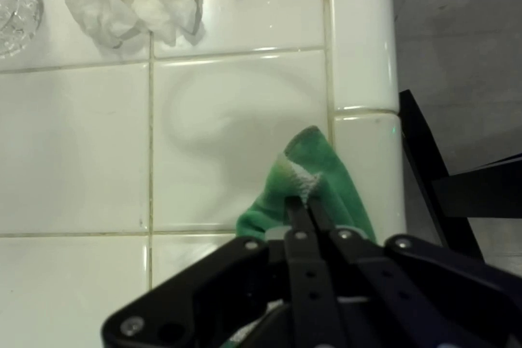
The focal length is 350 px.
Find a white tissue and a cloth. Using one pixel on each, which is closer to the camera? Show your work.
White tissue: at (111, 20), depth ≈ 22.5 cm
Cloth: at (309, 174), depth ≈ 17.7 cm
Comparison: 17.7 < 22.5
Answer: cloth
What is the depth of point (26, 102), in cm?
24.5
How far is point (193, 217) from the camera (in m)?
0.222
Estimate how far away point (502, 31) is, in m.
1.075
